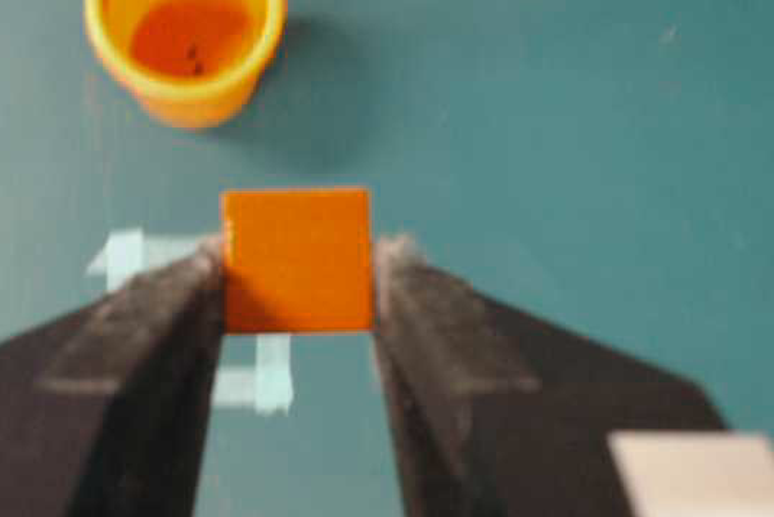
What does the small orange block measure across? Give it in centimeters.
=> The span of the small orange block from edge to edge is 2.4 centimetres.
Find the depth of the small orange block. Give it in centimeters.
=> The camera sees the small orange block at a depth of 15.4 centimetres.
